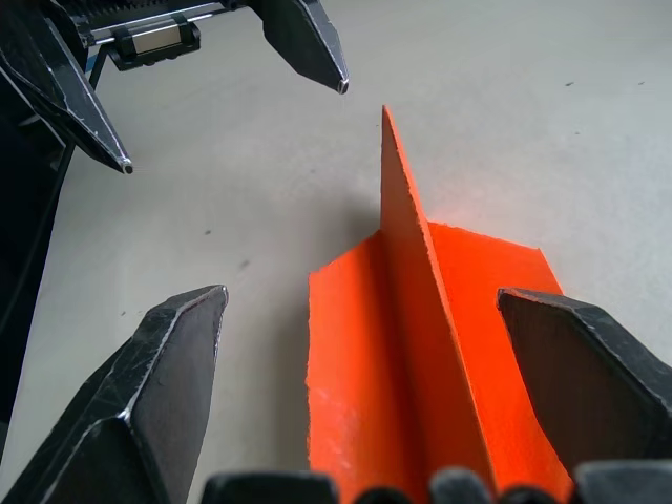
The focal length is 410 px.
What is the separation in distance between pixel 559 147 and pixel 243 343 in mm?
165

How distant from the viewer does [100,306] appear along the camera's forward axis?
0.20 m

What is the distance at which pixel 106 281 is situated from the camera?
214 millimetres

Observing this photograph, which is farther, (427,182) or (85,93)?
(427,182)

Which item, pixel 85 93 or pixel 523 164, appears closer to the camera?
pixel 85 93

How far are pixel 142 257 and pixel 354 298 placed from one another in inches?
5.21

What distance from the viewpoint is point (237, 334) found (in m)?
0.17

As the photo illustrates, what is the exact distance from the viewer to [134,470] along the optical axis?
6.0 cm

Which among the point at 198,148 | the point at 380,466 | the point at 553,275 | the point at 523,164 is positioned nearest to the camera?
the point at 380,466

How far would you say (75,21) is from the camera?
0.14 metres

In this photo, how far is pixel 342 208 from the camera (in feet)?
0.66

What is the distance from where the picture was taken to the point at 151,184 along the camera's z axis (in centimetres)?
25.8

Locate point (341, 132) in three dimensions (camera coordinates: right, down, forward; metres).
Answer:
(0.004, -0.068, 0.239)

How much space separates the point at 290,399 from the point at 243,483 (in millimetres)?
105

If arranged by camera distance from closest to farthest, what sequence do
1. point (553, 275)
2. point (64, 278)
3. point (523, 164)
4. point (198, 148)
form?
point (553, 275)
point (523, 164)
point (64, 278)
point (198, 148)

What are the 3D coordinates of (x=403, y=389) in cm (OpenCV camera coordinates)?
(2.1, 4.2, 12.4)

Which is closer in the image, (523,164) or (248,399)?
(248,399)

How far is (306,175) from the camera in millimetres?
224

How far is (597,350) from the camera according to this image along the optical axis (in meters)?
0.07

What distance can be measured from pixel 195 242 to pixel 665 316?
0.653ft

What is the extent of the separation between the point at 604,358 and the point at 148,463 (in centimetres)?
7.3

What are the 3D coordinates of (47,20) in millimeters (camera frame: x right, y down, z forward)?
(-85, -68, 120)

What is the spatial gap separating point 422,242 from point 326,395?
2.08 inches
